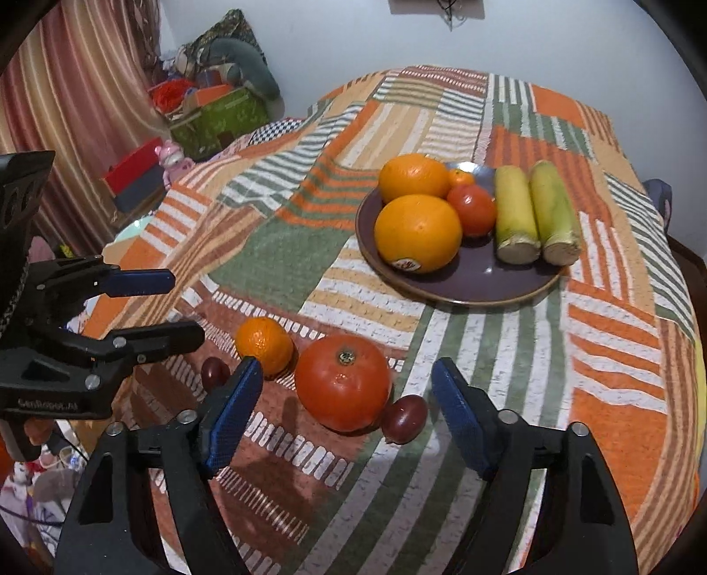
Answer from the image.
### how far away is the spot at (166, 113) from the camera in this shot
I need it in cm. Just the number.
106.4

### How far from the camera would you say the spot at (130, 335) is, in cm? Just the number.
9.8

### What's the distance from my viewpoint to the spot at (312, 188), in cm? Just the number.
30.1

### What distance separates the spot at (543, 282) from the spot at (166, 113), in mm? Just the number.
1804

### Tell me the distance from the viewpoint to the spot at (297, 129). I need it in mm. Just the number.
510

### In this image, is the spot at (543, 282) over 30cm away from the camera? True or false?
False.

